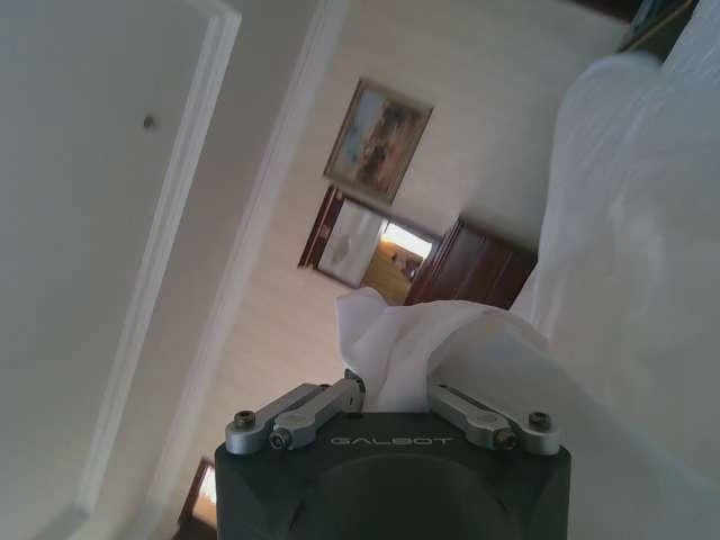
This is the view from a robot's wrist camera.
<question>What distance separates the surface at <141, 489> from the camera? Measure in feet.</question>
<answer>14</answer>
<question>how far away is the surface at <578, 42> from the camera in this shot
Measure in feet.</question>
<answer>10</answer>
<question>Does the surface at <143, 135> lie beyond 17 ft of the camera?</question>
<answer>no</answer>
